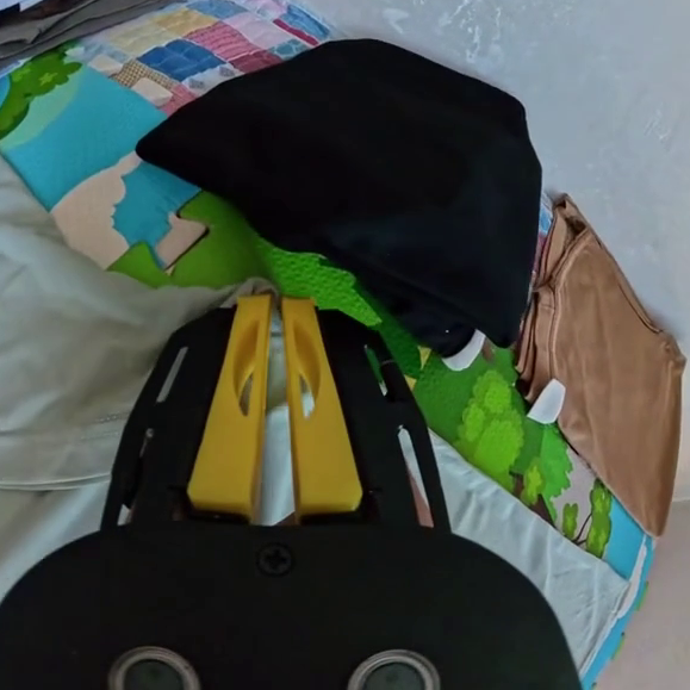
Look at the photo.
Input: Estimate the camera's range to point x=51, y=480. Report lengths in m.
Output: approximately 0.155m
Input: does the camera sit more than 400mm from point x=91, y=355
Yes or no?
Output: no
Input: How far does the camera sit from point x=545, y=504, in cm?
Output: approximately 32.6cm
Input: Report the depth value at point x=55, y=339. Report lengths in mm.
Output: approximately 174mm
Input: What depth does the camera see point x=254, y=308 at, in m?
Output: approximately 0.105m
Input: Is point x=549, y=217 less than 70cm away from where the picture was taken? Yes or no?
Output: yes
